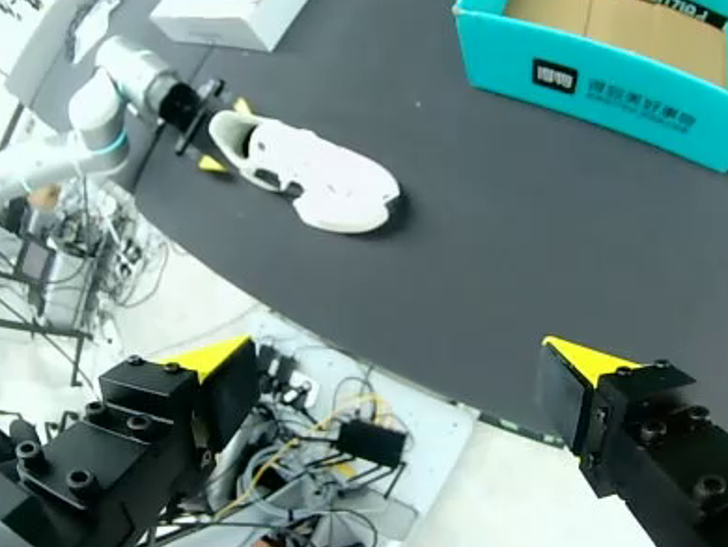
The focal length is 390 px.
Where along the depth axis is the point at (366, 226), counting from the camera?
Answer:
49.2 centimeters or so.
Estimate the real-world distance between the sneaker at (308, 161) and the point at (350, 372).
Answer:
My estimate is 84.6 centimeters.
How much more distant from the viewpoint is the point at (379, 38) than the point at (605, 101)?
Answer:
By about 19.4 centimeters.
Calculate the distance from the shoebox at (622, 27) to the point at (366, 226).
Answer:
Close to 50.3 centimeters.
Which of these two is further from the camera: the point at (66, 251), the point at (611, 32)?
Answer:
It's the point at (66, 251).
